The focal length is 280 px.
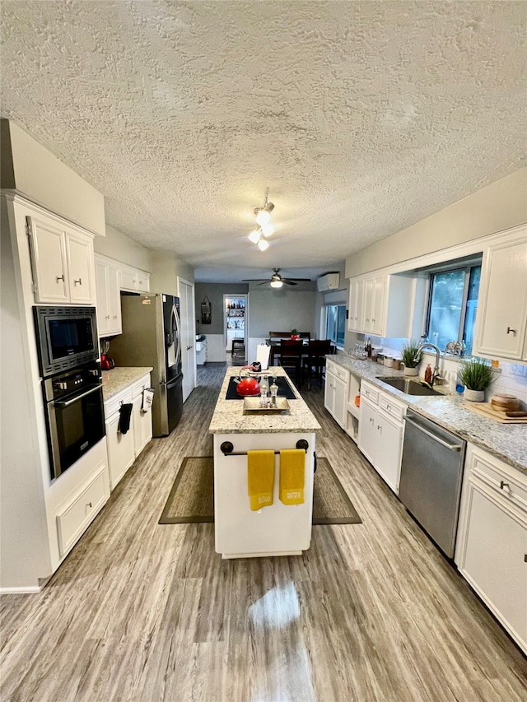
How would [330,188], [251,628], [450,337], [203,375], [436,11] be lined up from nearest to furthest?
[436,11] < [251,628] < [330,188] < [450,337] < [203,375]

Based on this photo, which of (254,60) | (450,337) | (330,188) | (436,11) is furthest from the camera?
(450,337)

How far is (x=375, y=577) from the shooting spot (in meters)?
1.71

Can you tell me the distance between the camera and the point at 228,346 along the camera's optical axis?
433 inches

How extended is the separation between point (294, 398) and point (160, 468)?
1.65 meters

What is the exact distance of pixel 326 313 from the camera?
7.43m

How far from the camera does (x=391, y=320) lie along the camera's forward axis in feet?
11.1

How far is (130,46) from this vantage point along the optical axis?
95cm

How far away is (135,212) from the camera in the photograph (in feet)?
8.46

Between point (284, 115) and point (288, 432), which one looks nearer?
point (284, 115)

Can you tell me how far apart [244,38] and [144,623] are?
257cm

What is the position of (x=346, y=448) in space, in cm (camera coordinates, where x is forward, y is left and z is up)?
(331, -99, -116)

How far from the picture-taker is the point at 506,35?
896 mm

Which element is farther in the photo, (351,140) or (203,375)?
(203,375)

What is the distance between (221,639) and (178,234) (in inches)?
139

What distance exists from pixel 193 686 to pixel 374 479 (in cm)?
206

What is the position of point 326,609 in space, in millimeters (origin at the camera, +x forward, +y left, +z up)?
(1522, -346, -1420)

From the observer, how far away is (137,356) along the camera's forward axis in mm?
3359

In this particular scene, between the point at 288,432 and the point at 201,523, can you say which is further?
the point at 201,523

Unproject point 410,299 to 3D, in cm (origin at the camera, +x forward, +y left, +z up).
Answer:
(339, -180, 63)

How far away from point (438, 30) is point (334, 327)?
612 cm

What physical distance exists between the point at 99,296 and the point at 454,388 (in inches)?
138

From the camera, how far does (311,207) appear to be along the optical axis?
7.95ft
